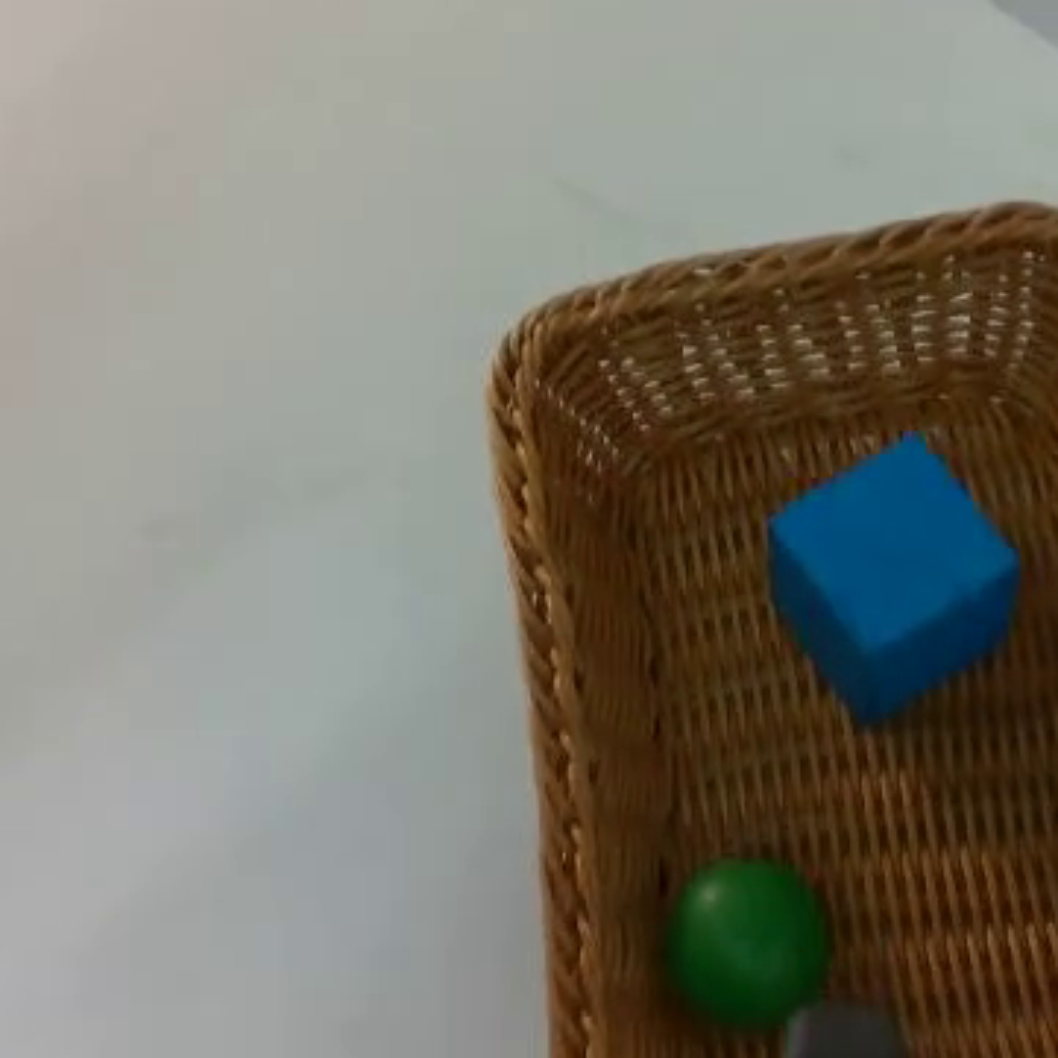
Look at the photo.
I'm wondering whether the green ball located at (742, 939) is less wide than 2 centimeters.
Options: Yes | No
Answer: No
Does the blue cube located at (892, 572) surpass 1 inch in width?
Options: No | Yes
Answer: Yes
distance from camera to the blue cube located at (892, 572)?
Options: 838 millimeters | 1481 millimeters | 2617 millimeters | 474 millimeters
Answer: 474 millimeters
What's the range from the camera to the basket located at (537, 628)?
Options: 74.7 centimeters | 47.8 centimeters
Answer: 47.8 centimeters
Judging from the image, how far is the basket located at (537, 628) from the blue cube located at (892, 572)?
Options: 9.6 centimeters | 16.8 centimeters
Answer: 9.6 centimeters
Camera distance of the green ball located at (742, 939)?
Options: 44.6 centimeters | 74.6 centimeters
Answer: 44.6 centimeters
